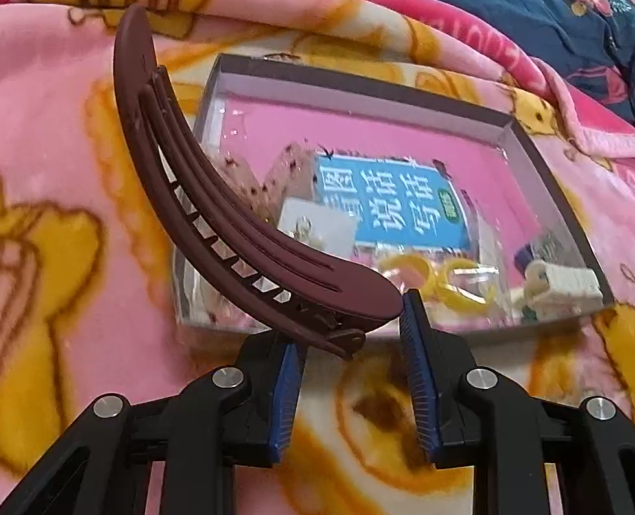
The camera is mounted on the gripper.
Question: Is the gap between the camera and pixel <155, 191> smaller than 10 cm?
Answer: yes

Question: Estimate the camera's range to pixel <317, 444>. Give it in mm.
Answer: 182 mm

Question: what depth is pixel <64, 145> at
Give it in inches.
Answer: 9 in

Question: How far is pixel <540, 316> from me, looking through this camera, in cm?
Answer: 25 cm

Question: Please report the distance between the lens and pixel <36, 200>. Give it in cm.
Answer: 21 cm

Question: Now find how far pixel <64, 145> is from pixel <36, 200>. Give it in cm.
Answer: 5 cm

